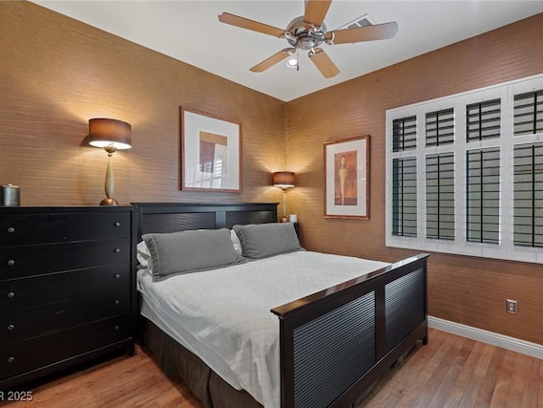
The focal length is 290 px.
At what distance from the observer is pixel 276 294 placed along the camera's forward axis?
1.92 metres

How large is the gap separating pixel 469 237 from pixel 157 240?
2935mm

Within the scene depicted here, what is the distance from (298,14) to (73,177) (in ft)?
7.99

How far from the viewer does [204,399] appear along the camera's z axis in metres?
1.79

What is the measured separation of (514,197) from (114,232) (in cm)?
346

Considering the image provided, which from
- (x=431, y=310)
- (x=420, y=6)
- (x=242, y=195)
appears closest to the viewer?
(x=420, y=6)

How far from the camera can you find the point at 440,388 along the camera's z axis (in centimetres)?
198

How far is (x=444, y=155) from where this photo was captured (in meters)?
2.91

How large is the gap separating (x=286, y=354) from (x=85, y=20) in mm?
3228

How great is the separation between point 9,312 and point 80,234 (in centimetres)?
62

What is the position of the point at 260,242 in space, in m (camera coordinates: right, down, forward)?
(-0.12, 0.42, 3.19)

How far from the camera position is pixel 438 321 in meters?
2.94

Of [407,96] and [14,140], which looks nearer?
[14,140]

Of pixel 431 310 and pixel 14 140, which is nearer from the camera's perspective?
pixel 14 140

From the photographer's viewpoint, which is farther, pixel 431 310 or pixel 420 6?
pixel 431 310

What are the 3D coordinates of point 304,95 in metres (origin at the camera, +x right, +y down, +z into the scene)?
(0.50, -1.61, 4.25)

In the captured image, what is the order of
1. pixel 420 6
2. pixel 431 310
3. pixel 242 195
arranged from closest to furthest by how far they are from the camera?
pixel 420 6, pixel 431 310, pixel 242 195

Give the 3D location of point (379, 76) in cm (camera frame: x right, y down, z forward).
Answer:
(131, -153, 343)

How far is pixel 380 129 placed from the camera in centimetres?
342

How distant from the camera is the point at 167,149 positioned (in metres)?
3.24

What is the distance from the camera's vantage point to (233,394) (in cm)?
159

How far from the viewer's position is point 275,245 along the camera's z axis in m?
3.29

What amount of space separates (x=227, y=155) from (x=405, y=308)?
2.64 m
